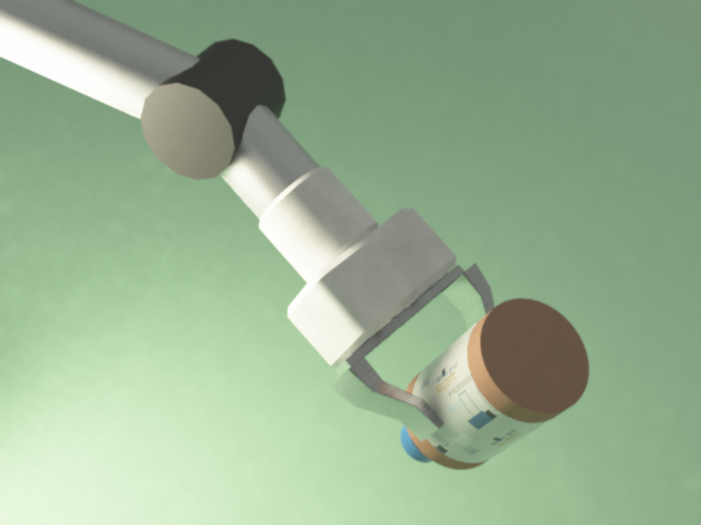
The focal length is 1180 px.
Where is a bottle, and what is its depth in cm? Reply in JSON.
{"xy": [499, 383], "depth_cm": 61.1}
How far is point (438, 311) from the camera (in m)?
1.174
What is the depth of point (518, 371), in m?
0.619
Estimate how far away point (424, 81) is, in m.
1.553
